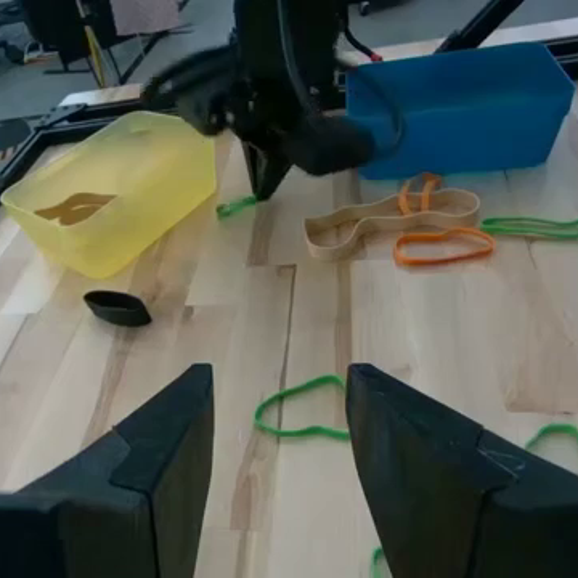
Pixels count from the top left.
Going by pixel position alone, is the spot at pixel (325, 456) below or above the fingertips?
The spot at pixel (325, 456) appears below the fingertips in the camera image.

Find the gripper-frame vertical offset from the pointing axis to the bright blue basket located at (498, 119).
It's 4.5 centimeters up.

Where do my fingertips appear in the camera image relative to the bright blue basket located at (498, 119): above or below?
In the camera image, the fingertips are below the bright blue basket located at (498, 119).

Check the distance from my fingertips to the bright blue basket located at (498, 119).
I'd put it at 43.0 centimeters.

